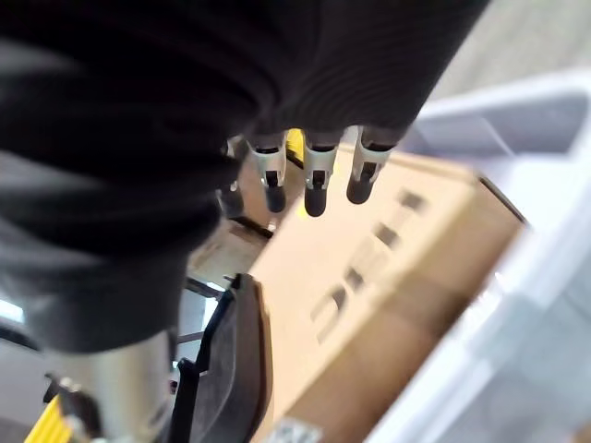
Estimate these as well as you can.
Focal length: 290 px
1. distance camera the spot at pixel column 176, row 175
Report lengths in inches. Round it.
Roughly 2 inches.
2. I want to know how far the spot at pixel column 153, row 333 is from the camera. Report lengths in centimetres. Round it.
The depth is 7 centimetres.
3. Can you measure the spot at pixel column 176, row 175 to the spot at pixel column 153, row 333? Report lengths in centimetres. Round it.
Straight line: 4 centimetres.
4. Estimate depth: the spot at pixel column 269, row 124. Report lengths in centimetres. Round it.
Approximately 9 centimetres.
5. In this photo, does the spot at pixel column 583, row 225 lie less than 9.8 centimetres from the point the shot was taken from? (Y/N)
N
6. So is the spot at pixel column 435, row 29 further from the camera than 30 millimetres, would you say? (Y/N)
Y
